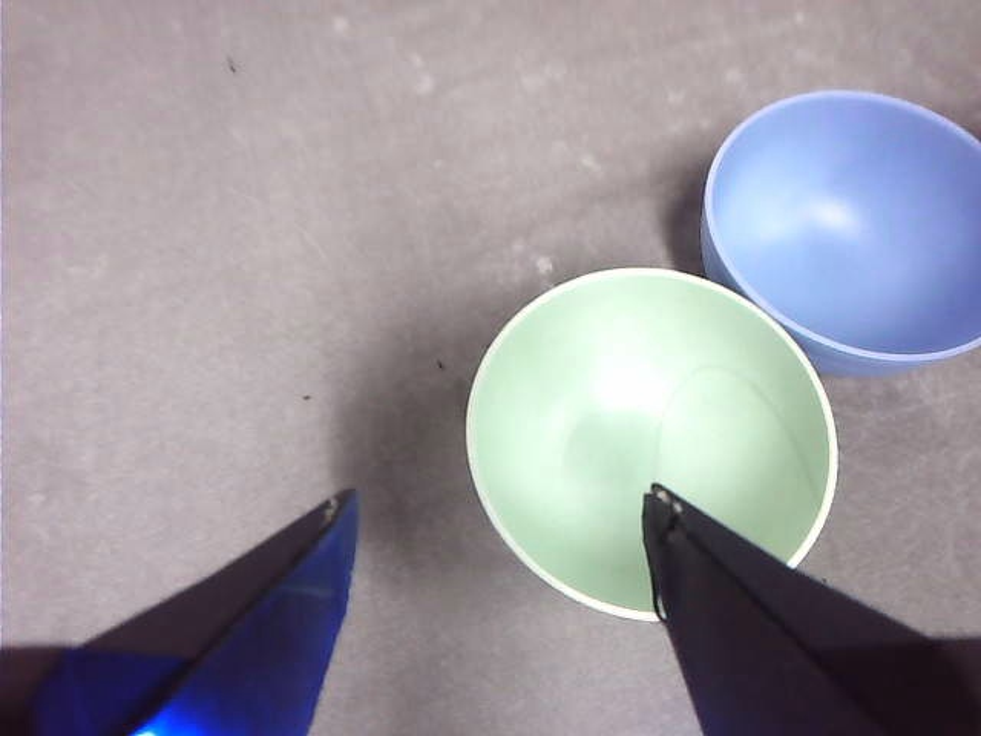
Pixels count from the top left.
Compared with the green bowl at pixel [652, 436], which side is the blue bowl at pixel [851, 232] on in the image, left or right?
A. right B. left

A.

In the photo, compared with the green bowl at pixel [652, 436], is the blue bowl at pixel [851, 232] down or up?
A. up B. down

A.

